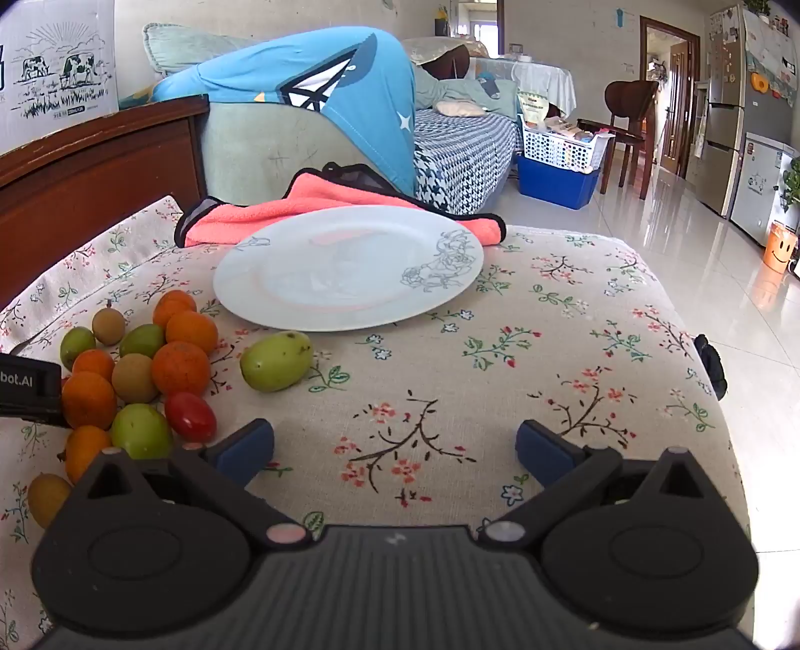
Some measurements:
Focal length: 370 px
nearer the camera, the green fruit or the pink towel ... The green fruit
the green fruit - width ... 1.4 inches
the plate camera depth ... 10.8 inches
